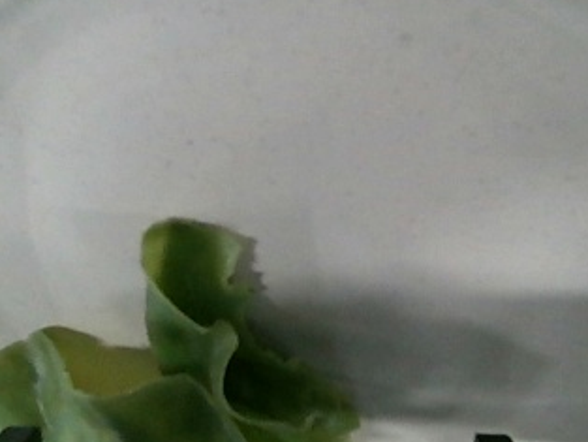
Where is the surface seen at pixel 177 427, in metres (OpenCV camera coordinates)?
(-0.023, 0.040, 0.144)

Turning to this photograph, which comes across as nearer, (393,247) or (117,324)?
(393,247)

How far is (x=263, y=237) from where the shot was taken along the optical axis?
0.130 metres

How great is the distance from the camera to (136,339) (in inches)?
6.24

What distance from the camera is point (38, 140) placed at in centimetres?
12.7

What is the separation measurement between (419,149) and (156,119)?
42 mm

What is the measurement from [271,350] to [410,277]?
0.118 ft

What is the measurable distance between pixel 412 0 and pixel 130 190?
0.206ft

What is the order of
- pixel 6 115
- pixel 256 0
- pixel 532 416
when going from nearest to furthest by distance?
pixel 256 0
pixel 6 115
pixel 532 416

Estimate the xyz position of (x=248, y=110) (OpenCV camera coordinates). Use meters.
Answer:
(-0.007, -0.017, 0.111)

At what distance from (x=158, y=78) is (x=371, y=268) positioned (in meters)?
0.049

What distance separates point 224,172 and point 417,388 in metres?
0.062

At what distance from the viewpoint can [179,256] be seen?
13.2cm

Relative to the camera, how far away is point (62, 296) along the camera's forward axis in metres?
0.155

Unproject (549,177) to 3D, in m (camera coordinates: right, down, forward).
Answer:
(0.038, -0.006, 0.106)

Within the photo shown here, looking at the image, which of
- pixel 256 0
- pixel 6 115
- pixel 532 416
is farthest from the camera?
pixel 532 416

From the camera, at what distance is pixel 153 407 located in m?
0.145

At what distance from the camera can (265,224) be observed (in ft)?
0.419

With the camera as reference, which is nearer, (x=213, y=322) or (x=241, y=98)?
(x=241, y=98)

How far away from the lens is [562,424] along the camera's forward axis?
14.6 centimetres

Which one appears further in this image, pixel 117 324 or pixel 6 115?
pixel 117 324

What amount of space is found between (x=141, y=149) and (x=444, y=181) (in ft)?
0.165

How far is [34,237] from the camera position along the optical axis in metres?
0.145
